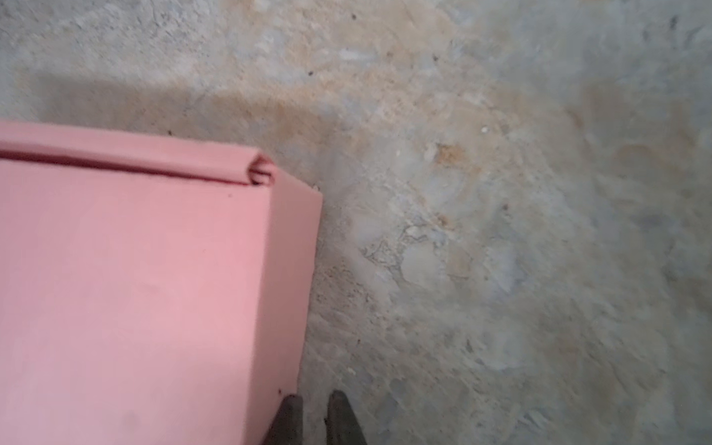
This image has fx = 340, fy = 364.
How much distance separates the camera from the spot at [197, 326]? Answer in centimeters. Format: JSON
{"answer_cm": 7}

what is distance of the spot at [652, 110] to the camera
Answer in centimeters. Format: JSON
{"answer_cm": 11}

Quick one: depth of the spot at [226, 97]? Answer in centimeters. Format: JSON
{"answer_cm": 11}

